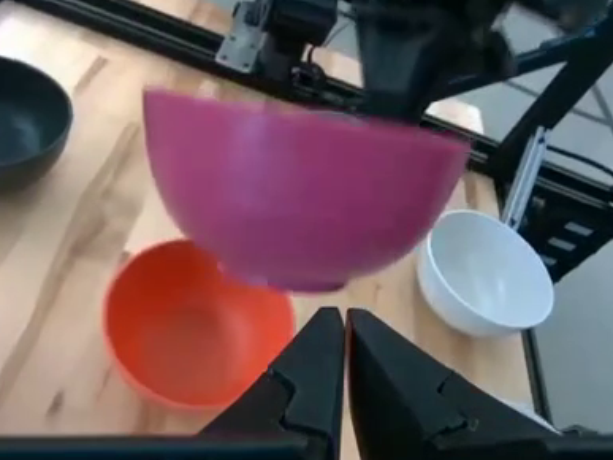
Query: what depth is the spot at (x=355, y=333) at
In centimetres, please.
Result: I'd say 9.1 cm.
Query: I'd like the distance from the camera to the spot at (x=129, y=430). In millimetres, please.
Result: Somewhere near 391 mm.
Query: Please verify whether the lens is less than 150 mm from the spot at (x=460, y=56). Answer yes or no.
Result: no
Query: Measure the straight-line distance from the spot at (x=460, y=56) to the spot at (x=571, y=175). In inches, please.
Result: Straight line: 24.4 in.
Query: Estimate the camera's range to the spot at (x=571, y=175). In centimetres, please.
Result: Roughly 80.5 cm from the viewpoint.
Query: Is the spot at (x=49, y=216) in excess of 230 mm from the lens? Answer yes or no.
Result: yes
